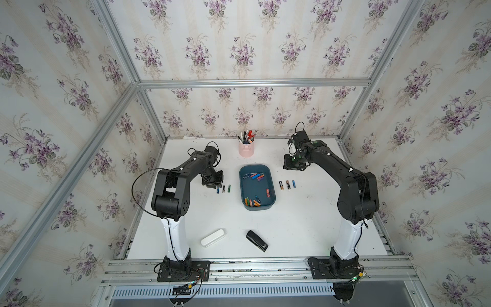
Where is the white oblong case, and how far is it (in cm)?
(207, 240), 79.3 cm
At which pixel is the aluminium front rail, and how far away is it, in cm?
(397, 270), 75.5 cm
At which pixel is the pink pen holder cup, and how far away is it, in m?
(246, 151), 1.096 m
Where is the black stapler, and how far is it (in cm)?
(259, 243), 78.5 cm
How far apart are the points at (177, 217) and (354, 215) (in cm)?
50.1
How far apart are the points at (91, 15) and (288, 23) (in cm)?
76.3
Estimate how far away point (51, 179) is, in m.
0.553
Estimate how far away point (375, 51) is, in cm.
87.5
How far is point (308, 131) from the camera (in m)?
1.255
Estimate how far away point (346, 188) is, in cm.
51.2
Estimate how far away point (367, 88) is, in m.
0.983
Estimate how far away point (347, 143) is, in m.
1.230
